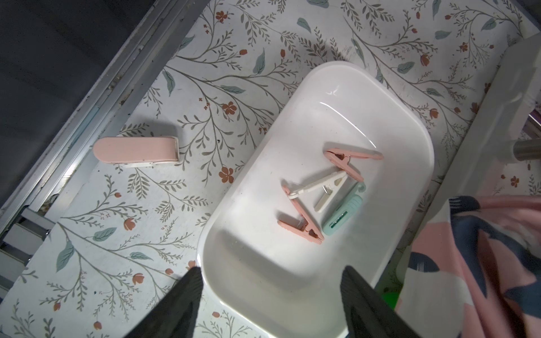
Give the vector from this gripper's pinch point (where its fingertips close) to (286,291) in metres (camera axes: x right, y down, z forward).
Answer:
(0.020, 0.086, 0.130)

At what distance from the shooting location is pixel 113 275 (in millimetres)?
202

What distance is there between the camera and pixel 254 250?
22.4 cm

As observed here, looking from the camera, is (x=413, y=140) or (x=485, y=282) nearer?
(x=485, y=282)

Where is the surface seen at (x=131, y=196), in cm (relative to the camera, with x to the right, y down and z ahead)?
(-15.2, 2.8, 20.8)

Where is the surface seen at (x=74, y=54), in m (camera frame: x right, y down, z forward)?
(-0.219, -0.119, 0.211)

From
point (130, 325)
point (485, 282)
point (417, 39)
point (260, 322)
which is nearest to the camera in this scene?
point (485, 282)

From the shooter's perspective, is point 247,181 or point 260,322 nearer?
point 260,322

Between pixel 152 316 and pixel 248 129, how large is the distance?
18.9 cm

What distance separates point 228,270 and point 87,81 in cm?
27.6

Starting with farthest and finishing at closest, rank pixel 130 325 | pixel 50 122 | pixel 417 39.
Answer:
pixel 417 39 → pixel 50 122 → pixel 130 325

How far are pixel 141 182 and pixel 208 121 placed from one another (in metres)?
0.10

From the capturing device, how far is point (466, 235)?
5.38 inches

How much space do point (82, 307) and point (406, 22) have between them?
1.697 feet

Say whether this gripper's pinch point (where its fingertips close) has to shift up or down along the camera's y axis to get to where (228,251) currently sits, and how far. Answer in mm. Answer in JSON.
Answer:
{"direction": "down", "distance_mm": 37}

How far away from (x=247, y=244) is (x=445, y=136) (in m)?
0.31

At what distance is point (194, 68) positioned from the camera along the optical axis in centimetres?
22.3

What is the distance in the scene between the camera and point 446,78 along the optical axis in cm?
27.8

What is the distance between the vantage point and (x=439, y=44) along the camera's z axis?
278 mm

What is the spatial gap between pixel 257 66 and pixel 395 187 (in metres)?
0.21

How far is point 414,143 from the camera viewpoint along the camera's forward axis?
0.674 ft

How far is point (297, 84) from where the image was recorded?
0.24m

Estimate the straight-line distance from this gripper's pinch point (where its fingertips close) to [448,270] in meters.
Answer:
0.13

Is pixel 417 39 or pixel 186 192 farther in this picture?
pixel 417 39

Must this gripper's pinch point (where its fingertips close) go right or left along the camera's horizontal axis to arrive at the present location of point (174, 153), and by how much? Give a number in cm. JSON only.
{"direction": "left", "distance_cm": 9.7}

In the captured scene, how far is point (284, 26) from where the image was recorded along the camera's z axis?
0.24 meters

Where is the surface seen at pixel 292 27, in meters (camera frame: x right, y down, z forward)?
(0.028, -0.170, 0.244)
